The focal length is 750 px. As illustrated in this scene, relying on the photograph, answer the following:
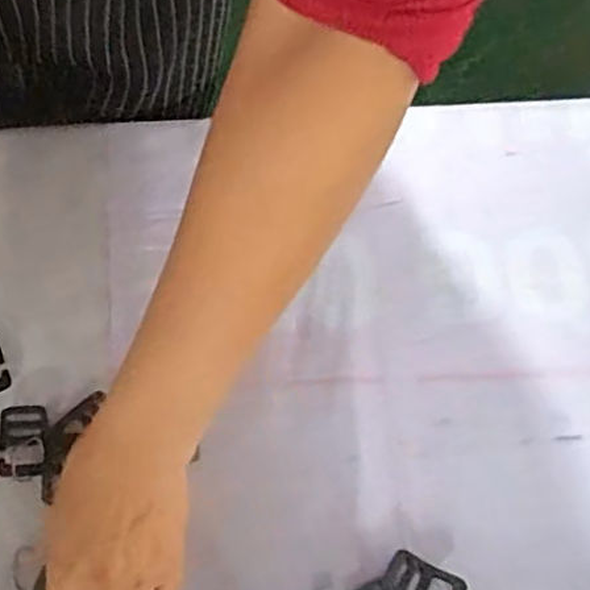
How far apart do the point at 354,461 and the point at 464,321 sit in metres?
0.122

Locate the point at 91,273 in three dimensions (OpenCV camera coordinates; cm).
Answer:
(-13.7, -1.4, 49.2)

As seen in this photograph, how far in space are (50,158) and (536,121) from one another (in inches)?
13.71

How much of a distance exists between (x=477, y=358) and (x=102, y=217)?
0.878 ft

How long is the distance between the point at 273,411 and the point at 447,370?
0.386 feet

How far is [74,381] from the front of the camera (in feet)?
1.497

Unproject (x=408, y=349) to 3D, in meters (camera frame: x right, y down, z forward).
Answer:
(0.071, 0.037, 0.512)

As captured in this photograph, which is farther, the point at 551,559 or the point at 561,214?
the point at 561,214

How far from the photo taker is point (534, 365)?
0.520 meters

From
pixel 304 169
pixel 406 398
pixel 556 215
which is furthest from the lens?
pixel 556 215

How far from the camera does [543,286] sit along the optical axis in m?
0.543

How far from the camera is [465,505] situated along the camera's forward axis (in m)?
0.477

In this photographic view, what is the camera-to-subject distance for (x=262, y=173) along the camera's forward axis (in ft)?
0.935

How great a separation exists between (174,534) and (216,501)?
0.086 metres

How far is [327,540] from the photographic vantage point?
1.490 ft

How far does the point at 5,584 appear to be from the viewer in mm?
408

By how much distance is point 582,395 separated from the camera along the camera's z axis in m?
0.517

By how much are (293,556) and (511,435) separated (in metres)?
0.160

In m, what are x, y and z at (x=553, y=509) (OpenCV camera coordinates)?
(0.153, 0.131, 0.483)

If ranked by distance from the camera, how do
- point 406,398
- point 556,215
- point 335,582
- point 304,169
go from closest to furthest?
point 304,169
point 335,582
point 406,398
point 556,215

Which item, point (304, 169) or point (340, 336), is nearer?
point (304, 169)

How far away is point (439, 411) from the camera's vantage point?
0.500 metres

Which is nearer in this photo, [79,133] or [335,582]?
[335,582]
